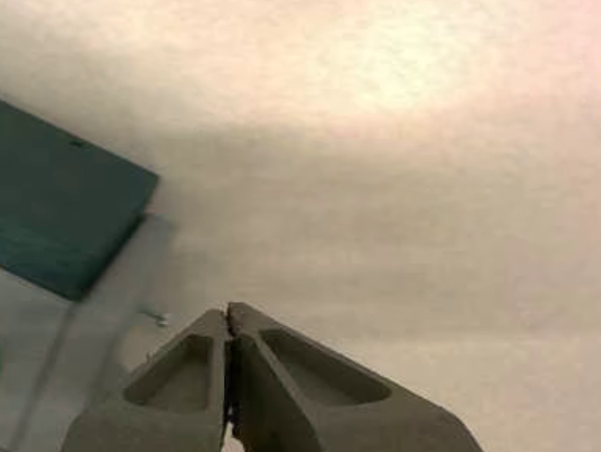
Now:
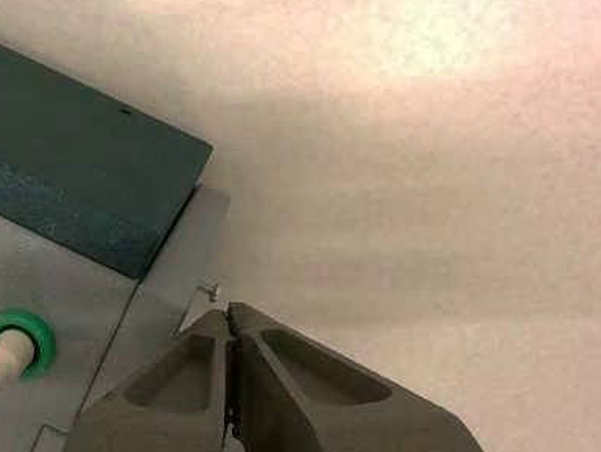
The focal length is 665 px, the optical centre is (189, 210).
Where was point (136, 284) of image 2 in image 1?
[77, 307]
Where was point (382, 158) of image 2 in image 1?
[324, 192]
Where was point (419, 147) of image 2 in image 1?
[359, 182]
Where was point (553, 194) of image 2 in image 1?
[484, 228]
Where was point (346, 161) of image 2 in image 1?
[291, 195]
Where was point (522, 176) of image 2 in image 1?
[455, 211]
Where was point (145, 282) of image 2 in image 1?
[87, 305]
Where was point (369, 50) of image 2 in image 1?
[311, 91]
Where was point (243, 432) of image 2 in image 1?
on the gripper
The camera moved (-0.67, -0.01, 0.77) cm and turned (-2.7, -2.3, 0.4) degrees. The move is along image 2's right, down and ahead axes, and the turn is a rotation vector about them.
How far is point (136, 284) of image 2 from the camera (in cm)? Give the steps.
Match in image 1: (77, 307)
Lens distortion: small
With the camera's turn undone = (77, 307) rotated by (2.7, 2.3, -0.4) degrees = (105, 275)
Parallax in x = 105 - 136 = -31 px
Pixels from centre = 105 - 189 = -84 px
Depth = (focal length · move right - pixels from centre · move ahead) / parallax = (665 · (-0.67) - (-84) · 0.77) / (-31) = (-445.55 - (-64.68)) / (-31) = -380.87 / (-31) = 12.3 cm
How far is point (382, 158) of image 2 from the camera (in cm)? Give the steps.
Match in image 1: (324, 192)
Lens distortion: small
With the camera's turn undone = (324, 192) rotated by (2.7, 2.3, -0.4) degrees = (352, 159)
Parallax in x = 352 - 382 = -30 px
Pixels from centre = 352 - 189 = 163 px
Depth = (focal length · move right - pixels from centre · move ahead) / parallax = (665 · (-0.67) - 163 · 0.77) / (-30) = (-445.55 - 125.51) / (-30) = -571.06 / (-30) = 19.0 cm
